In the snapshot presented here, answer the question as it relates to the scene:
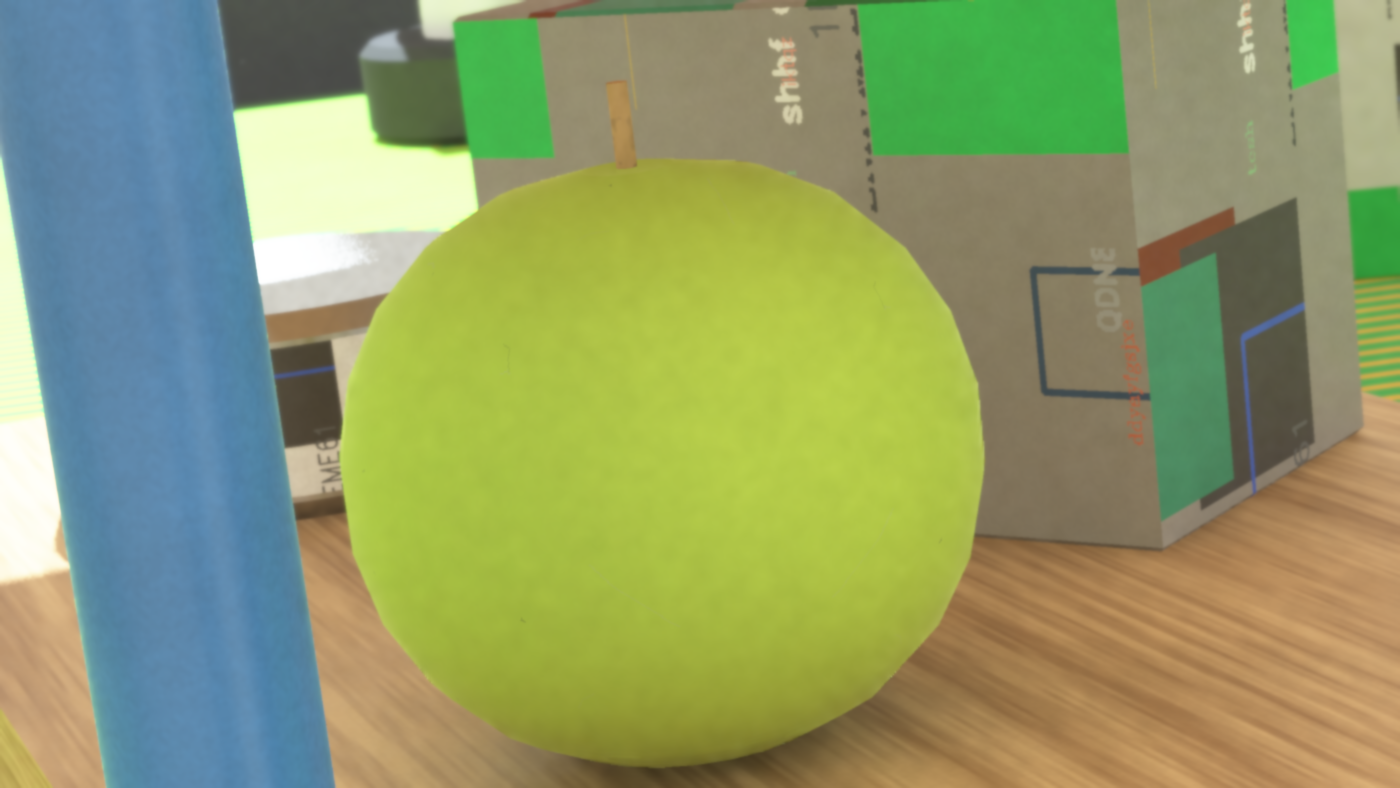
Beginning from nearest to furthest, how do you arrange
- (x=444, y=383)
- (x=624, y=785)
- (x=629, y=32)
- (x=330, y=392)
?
(x=444, y=383)
(x=624, y=785)
(x=629, y=32)
(x=330, y=392)

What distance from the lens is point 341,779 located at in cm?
38.2

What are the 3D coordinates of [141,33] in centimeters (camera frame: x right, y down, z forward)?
(-4.7, -3.0, 25.8)

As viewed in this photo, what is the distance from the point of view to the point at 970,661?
0.398 metres

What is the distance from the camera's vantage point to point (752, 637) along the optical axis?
342 mm

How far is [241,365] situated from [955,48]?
7.45 inches

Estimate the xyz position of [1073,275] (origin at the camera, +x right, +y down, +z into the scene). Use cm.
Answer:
(5.2, -1.7, 43.2)

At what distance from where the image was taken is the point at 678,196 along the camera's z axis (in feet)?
1.157

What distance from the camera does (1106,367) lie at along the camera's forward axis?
0.433 metres

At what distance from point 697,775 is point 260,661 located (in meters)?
0.107

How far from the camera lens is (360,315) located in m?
0.505

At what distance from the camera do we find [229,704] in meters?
0.270

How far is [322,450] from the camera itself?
50.5 centimetres

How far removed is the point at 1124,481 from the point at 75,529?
0.663 ft

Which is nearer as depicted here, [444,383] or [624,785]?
[444,383]

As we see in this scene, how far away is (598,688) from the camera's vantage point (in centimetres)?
34.5

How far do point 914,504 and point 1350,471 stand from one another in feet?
0.455

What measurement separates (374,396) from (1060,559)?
12.4 cm

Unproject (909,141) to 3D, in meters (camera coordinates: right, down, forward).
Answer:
(0.030, -0.036, 0.443)

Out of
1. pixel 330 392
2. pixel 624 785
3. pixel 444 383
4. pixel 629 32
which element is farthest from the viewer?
pixel 330 392
